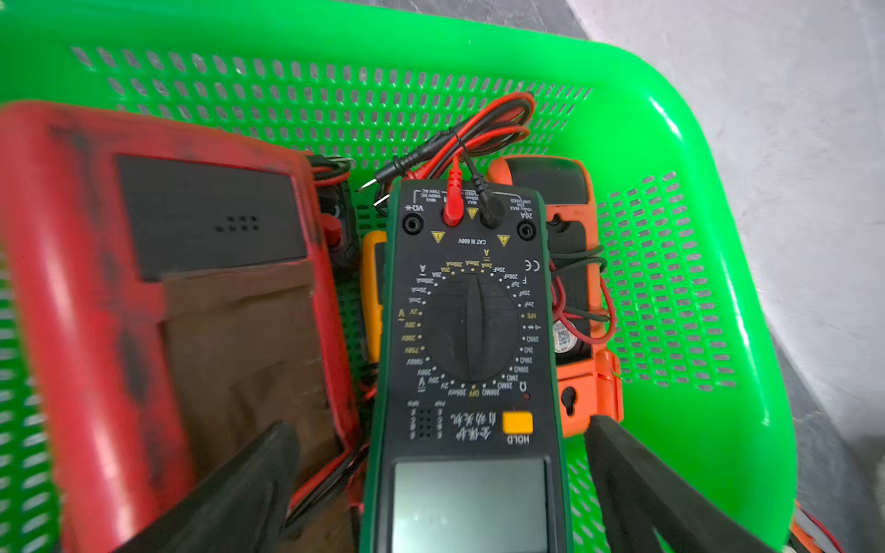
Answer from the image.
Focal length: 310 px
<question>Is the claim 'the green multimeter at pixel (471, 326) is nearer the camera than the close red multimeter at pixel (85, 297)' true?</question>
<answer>no</answer>
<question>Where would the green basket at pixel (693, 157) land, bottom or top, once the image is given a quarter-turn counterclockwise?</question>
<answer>top</answer>
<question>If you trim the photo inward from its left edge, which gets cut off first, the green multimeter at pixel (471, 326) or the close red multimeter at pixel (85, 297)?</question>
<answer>the close red multimeter</answer>
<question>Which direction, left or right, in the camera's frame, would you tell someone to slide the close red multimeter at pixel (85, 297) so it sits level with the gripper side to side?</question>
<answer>right</answer>
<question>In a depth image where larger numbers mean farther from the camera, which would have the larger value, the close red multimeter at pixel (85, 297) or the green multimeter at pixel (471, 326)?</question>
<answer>the green multimeter</answer>
